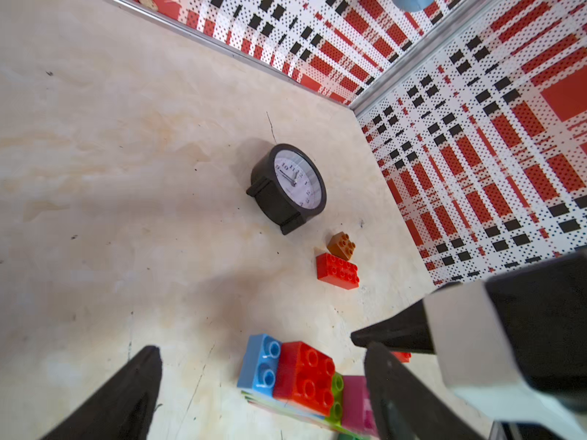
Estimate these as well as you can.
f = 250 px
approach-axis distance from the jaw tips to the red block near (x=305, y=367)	4 centimetres
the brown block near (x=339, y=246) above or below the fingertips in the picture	above
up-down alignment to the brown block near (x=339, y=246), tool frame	down by 11 centimetres
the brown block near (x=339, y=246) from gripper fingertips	29 centimetres
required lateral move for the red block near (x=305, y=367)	right
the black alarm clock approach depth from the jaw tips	25 centimetres
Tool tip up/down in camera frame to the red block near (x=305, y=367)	down
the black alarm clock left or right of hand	right
